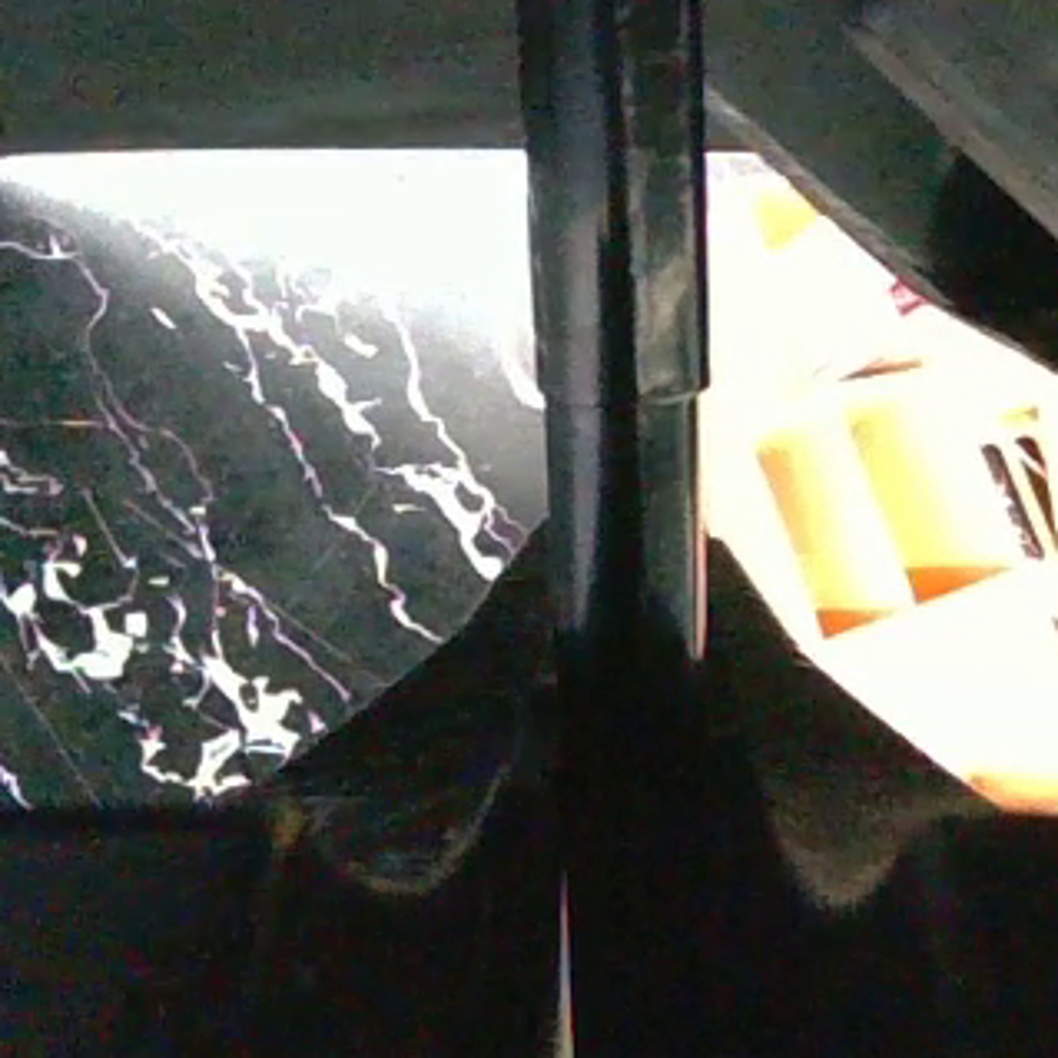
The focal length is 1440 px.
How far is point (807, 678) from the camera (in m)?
0.10
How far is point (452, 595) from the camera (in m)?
0.50
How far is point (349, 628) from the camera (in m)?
0.48
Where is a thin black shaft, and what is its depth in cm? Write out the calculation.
Location: (638, 747)
Endpoints: (540, 376), (703, 368)
Size in the image = sqrt((703 - 540)**2 + (376 - 368)**2) = 163 px
Actual size ~ 1.0 cm
Depth = focal length * actual size / size in the image = 1440 * 1.0 / 163 = 8.8 cm
